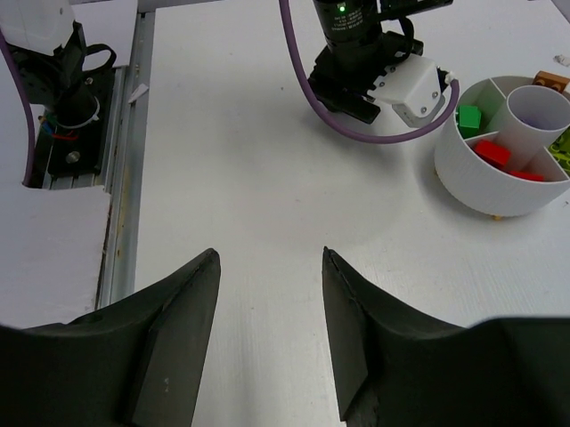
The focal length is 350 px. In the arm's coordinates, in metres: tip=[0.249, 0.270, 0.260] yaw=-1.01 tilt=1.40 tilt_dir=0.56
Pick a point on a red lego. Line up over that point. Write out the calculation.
Red lego: pixel (495, 155)
Spot straight below the gripper: (283, 350)
Gap right in the image ≈ 0.218 m
Gap up in the image ≈ 0.172 m
Image right, in the arm's axes = (cos(yaw), sin(yaw)) = (cos(-1.01), sin(-1.01)) = (0.532, -0.847)
Image up, in the arm's axes = (-sin(yaw), cos(yaw)) = (0.847, 0.532)
Move = gap right × image right + gap up × image up = 0.218 × (0.532, -0.847) + 0.172 × (0.847, 0.532) = (0.262, -0.093) m
Goal = tip + move = (0.249, 0.270) + (0.262, -0.093) = (0.511, 0.177) m
Distance to move = √(0.262² + (-0.093)²) = 0.278 m
Lined up before the move (within 0.02 m)? 0.278 ≥ 0.02, so no
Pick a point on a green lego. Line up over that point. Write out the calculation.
Green lego: pixel (468, 113)
Spot straight below the gripper: (283, 350)
Gap right in the image ≈ 0.204 m
Gap up in the image ≈ 0.229 m
Image right, in the arm's axes = (cos(yaw), sin(yaw)) = (cos(-1.01), sin(-1.01)) = (0.532, -0.847)
Image up, in the arm's axes = (-sin(yaw), cos(yaw)) = (0.847, 0.532)
Move = gap right × image right + gap up × image up = 0.204 × (0.532, -0.847) + 0.229 × (0.847, 0.532) = (0.302, -0.051) m
Goal = tip + move = (0.249, 0.270) + (0.302, -0.051) = (0.551, 0.219) m
Distance to move = √(0.302² + (-0.051)²) = 0.306 m
Lined up before the move (within 0.02 m)? 0.306 ≥ 0.02, so no
